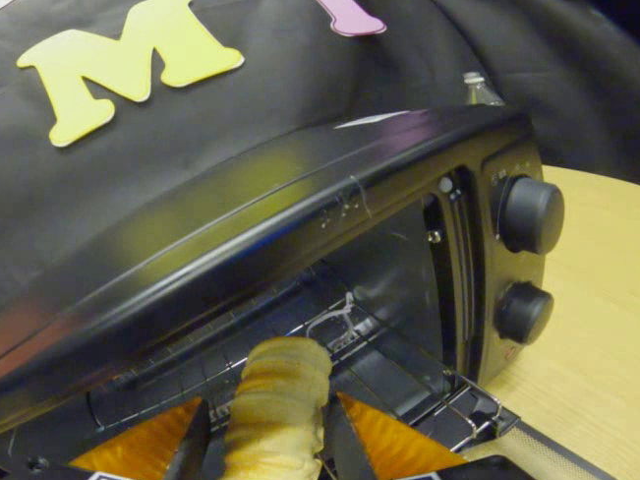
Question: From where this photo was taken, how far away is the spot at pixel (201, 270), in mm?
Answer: 68 millimeters.

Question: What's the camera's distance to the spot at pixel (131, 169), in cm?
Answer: 38.3 centimeters.

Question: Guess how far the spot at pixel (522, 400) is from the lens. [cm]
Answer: 14.2 centimeters.

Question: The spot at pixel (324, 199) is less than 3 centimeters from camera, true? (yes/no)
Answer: No.

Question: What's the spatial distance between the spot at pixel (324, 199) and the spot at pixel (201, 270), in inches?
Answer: 1.4 inches.

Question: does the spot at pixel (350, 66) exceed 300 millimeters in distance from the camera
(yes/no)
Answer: Yes.

